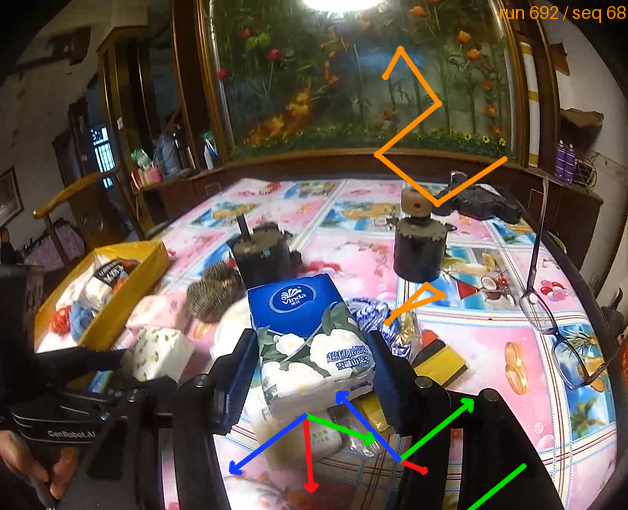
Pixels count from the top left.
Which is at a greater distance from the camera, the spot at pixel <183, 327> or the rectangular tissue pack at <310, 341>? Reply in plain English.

The spot at pixel <183, 327> lies farther out.

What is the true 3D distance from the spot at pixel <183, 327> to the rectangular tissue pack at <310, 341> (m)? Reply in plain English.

Around 0.181 metres, point to point.

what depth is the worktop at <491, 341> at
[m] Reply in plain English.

About 0.164 metres from the camera.

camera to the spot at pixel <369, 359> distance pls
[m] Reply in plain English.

The spot at pixel <369, 359> sits about 0.100 metres away.

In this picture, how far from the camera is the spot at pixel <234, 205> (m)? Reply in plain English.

Maybe 0.555 metres.

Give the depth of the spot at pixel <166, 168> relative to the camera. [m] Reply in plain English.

1.434 metres from the camera.

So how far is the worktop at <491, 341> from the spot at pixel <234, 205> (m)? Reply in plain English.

Approximately 0.568 metres.

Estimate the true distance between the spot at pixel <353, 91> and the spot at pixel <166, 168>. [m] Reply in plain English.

~1.375 metres

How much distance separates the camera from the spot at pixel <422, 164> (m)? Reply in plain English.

About 1.038 metres from the camera.

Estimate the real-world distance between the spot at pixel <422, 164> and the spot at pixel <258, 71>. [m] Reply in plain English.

The distance is about 1.093 metres.

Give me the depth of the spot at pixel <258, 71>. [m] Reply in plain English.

Roughly 1.048 metres.

